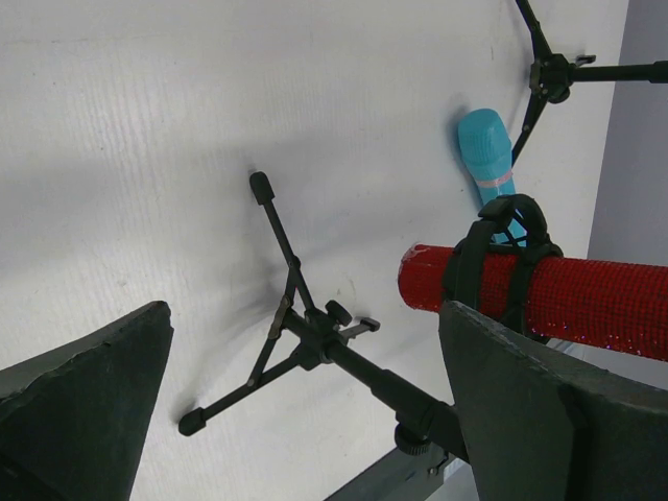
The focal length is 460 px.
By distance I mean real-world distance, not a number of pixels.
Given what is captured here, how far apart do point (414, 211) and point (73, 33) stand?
306mm

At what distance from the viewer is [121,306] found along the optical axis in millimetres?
279

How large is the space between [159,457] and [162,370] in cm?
23.6

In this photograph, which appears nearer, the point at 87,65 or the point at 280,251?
the point at 87,65

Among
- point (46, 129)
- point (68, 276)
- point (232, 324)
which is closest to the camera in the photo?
point (46, 129)

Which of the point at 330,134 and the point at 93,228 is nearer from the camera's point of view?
the point at 93,228

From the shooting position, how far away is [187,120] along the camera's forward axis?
274 mm

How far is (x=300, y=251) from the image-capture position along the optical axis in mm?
359

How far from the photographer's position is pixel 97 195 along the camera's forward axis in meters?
0.25

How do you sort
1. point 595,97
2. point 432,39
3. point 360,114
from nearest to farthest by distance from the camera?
1. point 360,114
2. point 432,39
3. point 595,97

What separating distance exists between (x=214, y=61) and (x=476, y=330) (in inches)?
9.28

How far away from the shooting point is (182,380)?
0.32 m

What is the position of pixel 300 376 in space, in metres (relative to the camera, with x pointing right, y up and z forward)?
(-0.030, -0.111, 0.397)

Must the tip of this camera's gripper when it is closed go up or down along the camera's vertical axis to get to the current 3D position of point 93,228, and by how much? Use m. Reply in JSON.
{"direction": "up", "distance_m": 0.033}

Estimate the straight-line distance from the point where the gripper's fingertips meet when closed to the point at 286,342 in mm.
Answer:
236

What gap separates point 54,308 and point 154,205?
0.08 meters

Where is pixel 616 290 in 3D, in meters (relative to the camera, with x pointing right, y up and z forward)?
(0.118, -0.017, 0.194)

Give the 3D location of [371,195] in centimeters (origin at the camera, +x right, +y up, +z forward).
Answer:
(3.1, 4.7, 39.3)

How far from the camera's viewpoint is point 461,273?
211mm

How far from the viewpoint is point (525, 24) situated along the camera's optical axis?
1.535 ft

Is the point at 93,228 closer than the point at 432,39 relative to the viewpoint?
Yes

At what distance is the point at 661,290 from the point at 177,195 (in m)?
0.26

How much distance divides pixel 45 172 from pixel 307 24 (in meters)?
0.19

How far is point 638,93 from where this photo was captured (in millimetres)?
629

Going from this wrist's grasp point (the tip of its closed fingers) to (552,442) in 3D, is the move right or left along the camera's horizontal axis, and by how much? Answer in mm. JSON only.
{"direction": "right", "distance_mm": 48}

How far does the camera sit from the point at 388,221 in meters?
0.42

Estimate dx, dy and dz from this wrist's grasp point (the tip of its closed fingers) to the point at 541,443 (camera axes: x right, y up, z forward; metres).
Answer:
(0.048, -0.016, -0.062)
